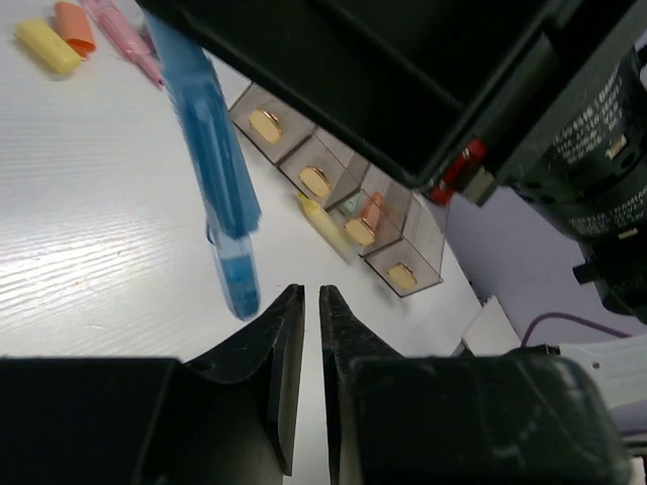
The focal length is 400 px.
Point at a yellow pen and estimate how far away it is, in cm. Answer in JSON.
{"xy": [317, 216], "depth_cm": 45.5}
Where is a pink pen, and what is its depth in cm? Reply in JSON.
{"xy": [126, 45], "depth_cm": 36.2}
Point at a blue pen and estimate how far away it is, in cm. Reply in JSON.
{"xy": [229, 201], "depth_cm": 10.4}
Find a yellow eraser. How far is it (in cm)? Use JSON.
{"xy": [34, 32], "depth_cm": 29.8}
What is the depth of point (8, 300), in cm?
23.4
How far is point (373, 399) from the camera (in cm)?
3.2
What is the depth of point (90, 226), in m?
0.284
